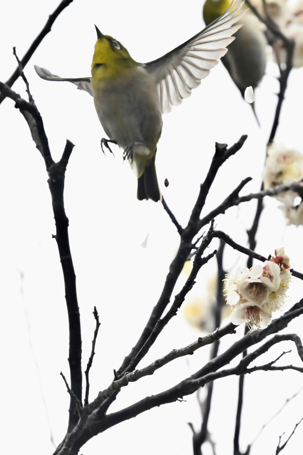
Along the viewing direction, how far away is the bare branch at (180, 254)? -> 38.8 centimetres
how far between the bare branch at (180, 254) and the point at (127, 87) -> 22.1 centimetres
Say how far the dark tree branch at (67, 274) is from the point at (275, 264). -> 11.7 centimetres
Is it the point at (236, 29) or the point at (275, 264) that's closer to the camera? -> the point at (275, 264)
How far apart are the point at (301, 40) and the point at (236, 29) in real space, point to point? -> 7.3 centimetres
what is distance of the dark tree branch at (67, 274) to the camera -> 37.8 centimetres
